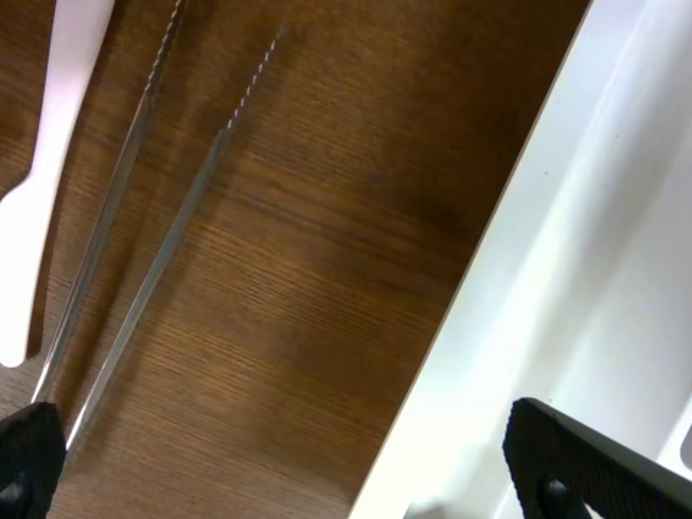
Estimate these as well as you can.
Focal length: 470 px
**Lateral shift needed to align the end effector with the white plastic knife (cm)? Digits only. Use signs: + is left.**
10.8

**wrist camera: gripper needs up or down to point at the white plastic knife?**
up

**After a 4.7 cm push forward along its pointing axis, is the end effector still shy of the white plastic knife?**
yes

